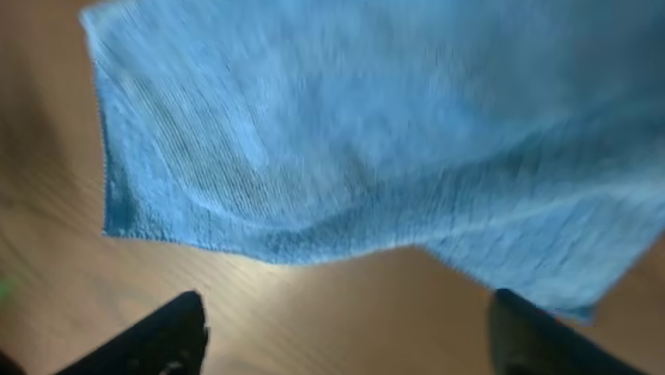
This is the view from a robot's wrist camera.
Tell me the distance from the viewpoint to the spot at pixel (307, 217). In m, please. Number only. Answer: 0.216
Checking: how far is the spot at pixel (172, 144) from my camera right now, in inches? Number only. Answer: 8.9
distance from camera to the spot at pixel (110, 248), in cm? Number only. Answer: 27.4
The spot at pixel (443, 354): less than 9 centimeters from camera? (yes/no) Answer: no
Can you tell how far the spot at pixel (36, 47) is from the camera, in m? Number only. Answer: 0.231
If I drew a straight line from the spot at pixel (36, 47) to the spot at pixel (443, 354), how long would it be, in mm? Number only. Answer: 299
